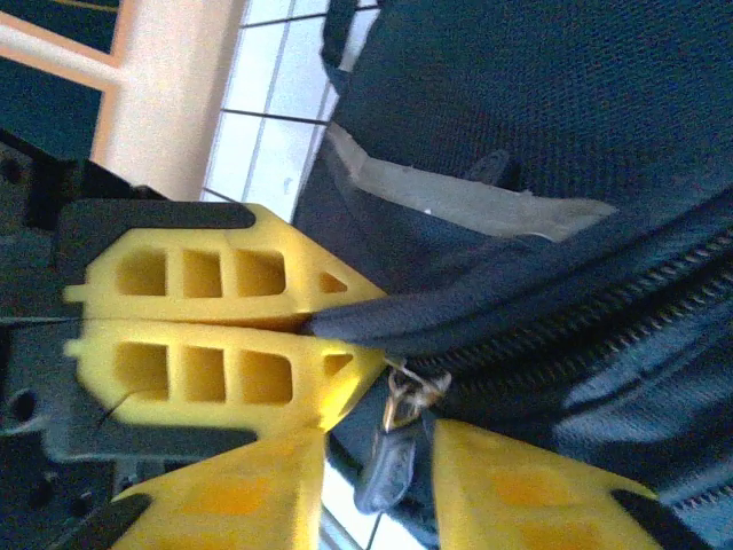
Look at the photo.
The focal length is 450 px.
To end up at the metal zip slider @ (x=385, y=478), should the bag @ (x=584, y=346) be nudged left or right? left
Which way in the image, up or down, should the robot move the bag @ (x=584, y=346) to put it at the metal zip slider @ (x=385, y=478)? down
